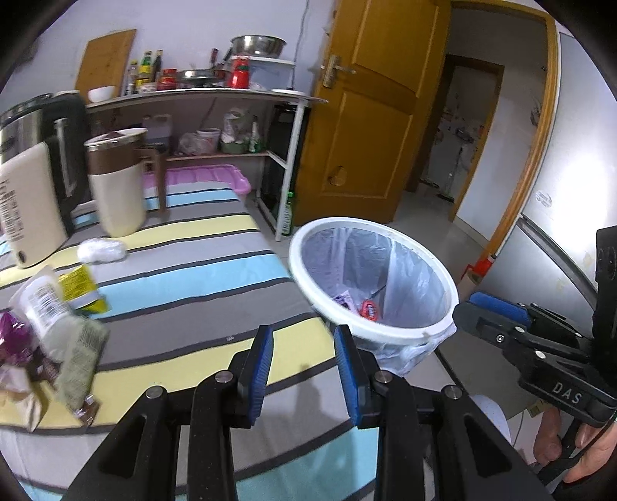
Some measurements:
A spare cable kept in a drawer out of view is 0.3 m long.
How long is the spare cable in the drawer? The spare cable is 0.3 m long.
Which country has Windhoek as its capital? Windhoek is the capital of Namibia.
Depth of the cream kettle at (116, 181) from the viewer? ~20.3 cm
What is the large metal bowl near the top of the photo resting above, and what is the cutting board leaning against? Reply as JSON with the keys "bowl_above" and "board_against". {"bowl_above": "shelf", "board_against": "wall"}
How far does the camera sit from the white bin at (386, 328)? ~21.6 cm
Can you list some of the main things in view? There is a striped table, a lined white bin, a wooden door, a shelf with bottles and bowls, jugs or kettles, some small wrapped items and a black gripper.
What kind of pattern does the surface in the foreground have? It has coloured stripes in grey, yellow, blue and dark tones.
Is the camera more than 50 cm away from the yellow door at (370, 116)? yep
